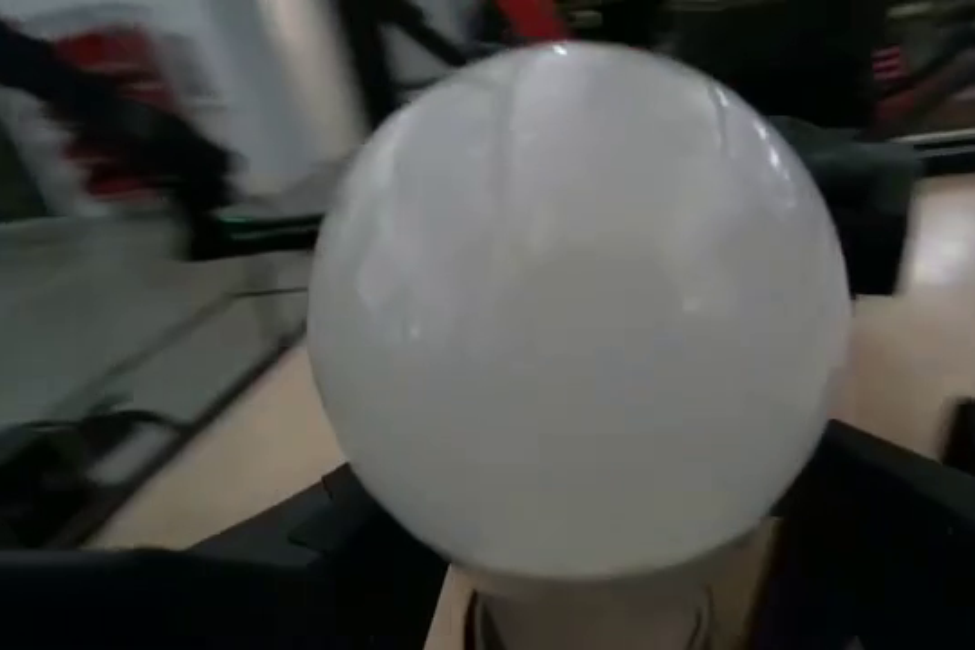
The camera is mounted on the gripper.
Question: What's the straight-line gap from fingertip to the bulb?
Answer: 5.6 centimetres.

